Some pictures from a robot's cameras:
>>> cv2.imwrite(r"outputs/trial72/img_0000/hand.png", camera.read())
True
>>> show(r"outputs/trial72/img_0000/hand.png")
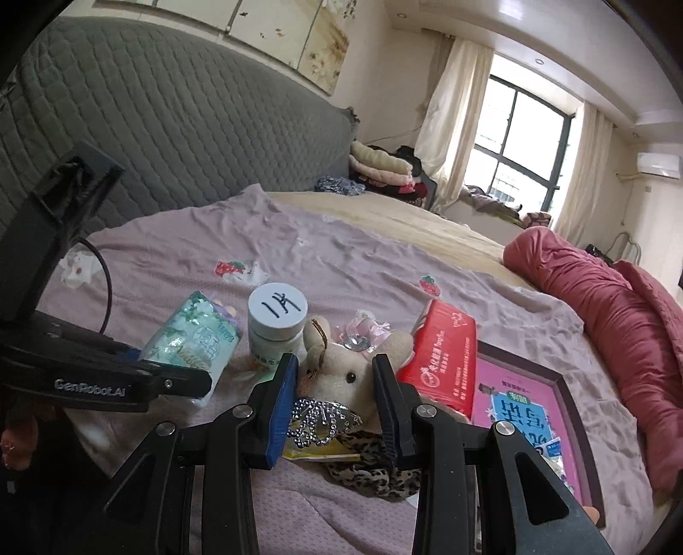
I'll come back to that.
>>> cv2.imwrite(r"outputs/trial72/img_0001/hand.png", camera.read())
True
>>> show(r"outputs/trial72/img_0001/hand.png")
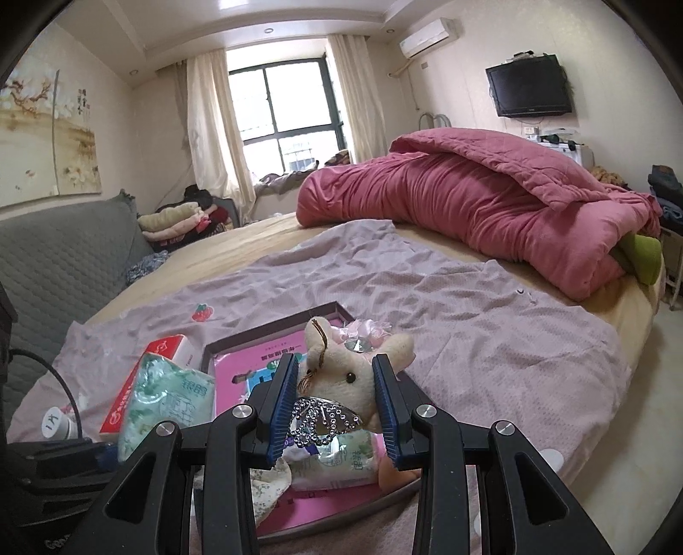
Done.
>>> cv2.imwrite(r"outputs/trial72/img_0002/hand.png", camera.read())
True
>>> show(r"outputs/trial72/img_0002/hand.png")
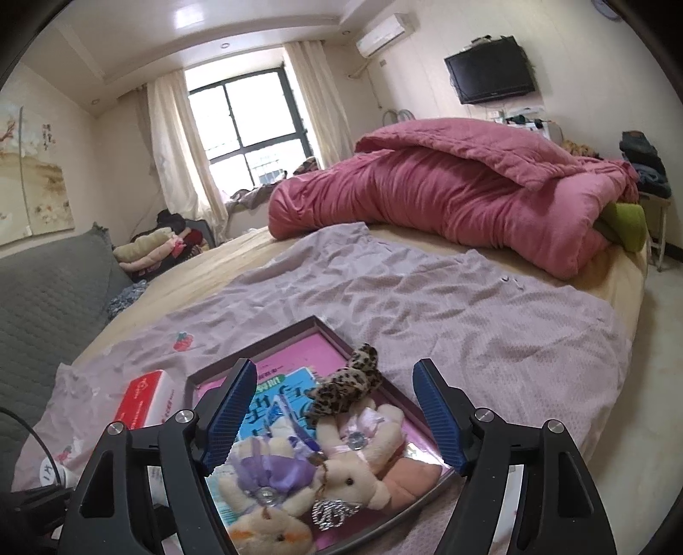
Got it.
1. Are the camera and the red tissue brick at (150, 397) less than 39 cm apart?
yes
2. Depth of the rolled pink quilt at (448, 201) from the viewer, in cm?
approximately 51.4 cm
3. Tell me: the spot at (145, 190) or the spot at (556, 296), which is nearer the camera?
the spot at (556, 296)
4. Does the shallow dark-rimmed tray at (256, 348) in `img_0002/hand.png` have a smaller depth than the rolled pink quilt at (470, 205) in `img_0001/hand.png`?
yes
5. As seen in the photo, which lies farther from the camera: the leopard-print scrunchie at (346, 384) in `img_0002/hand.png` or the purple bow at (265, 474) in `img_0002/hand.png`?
the leopard-print scrunchie
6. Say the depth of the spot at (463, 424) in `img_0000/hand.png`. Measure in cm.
approximately 7.2 cm
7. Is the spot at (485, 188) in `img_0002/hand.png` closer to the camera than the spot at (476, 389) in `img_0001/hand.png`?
no
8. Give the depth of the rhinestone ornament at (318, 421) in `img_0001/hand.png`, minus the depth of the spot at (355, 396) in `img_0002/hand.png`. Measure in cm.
-9.9 cm
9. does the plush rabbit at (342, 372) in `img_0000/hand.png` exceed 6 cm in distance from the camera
yes
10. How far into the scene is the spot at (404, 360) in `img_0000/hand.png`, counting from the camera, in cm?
approximately 13.5 cm
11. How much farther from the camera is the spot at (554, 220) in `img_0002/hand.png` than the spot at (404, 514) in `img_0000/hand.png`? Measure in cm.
13.2 cm
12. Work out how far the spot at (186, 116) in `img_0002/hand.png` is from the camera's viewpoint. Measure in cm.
approximately 197.9 cm
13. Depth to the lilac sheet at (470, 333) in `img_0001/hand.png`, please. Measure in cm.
approximately 30.7 cm
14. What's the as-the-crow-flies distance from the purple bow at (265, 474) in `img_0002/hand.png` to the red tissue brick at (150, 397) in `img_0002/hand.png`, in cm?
approximately 18.9 cm
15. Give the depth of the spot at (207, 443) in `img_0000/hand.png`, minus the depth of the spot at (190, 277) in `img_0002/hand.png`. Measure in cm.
-104.6 cm
